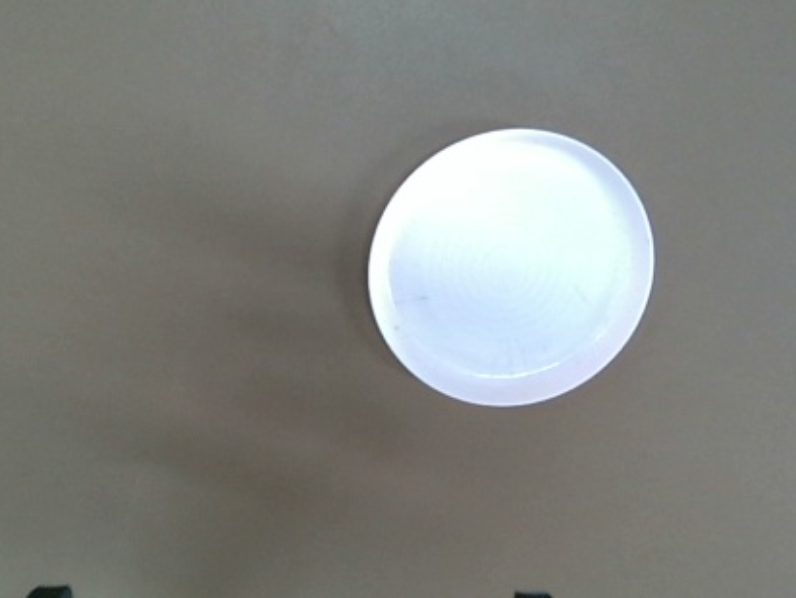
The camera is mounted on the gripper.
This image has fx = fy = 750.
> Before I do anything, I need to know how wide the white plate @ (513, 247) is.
7.3 inches
